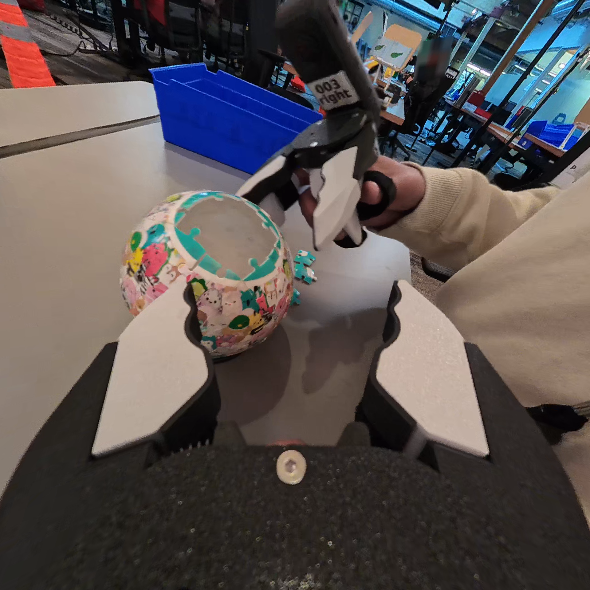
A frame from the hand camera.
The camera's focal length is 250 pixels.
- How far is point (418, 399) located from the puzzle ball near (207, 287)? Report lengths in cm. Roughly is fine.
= 12
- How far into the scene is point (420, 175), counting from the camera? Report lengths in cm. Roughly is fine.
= 26
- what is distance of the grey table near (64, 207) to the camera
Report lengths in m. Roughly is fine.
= 0.29
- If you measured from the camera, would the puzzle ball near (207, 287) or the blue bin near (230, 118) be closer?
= puzzle ball
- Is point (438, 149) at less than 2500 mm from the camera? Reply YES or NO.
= NO
